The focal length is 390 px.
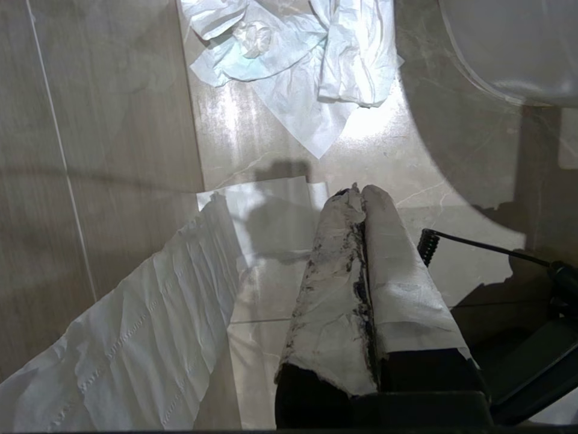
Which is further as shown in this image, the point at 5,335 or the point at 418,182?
the point at 418,182

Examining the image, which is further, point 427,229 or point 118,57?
point 427,229

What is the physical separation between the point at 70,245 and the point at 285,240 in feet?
1.03

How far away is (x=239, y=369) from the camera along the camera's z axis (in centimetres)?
64.1

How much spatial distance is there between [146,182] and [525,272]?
508mm

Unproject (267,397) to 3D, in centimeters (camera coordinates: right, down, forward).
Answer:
(-3.4, 29.8, 64.4)

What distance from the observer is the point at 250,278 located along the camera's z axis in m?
0.60

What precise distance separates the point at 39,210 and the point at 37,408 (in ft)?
0.61

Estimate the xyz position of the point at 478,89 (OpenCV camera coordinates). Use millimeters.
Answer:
(253, -170, 499)

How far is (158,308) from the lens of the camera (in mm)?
222

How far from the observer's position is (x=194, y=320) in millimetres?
271

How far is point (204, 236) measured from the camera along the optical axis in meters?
0.37

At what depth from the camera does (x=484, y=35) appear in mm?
437

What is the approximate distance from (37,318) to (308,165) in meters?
0.37

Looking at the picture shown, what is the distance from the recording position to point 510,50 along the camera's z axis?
41.0cm

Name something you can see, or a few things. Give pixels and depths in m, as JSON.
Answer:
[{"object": "crumpled wad", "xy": [296, 55], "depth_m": 0.519}, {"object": "flat sheet", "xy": [115, 349], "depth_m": 0.174}]

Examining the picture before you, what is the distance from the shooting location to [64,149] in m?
0.31

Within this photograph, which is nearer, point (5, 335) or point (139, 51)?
point (5, 335)
